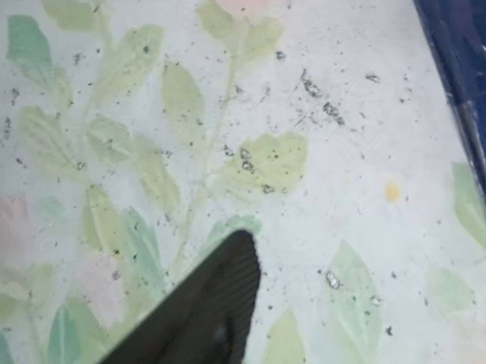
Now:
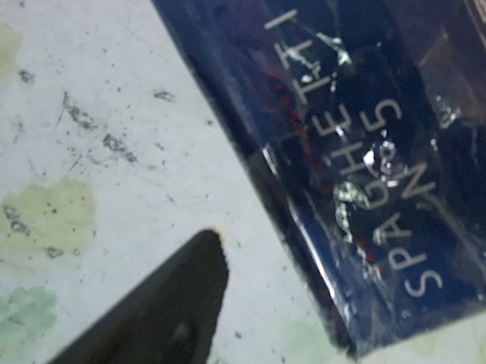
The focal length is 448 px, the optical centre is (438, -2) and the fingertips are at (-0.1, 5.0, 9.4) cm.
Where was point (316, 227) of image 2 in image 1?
out of view
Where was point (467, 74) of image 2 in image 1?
out of view
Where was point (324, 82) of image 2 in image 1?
out of view
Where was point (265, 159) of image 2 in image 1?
[469, 107]
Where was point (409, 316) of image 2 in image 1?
out of view
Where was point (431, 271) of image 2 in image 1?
out of view
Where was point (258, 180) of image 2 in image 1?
[461, 121]
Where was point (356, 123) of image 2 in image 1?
out of view
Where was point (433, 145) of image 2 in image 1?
out of view
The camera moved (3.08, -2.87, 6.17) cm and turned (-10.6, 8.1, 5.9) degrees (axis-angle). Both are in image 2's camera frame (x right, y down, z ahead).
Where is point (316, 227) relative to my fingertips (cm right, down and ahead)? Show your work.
Same point in image 1: out of view, so can't triangulate
Estimated depth ≈ 10.3 cm
Right of the camera ≈ -2.8 cm
Down from the camera ≈ 4.9 cm
Offset = (right, down, depth) − fingertips = (-2.8, 4.9, 10.3) − (-0.1, 5.0, 9.4) = (-2.7, -0.1, 0.9) cm
Is that point where the fingertips would close? maybe
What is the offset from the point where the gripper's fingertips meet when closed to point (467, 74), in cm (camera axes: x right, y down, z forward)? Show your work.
Same point in image 1: out of view, so can't triangulate
Estimated depth ≈ 9.2 cm
Right of the camera ≈ 0.6 cm
Down from the camera ≈ 1.4 cm
Offset = (right, down, depth) − fingertips = (0.6, 1.4, 9.2) − (-0.1, 5.0, 9.4) = (0.7, -3.6, -0.2) cm
Is that point where the fingertips would close? no
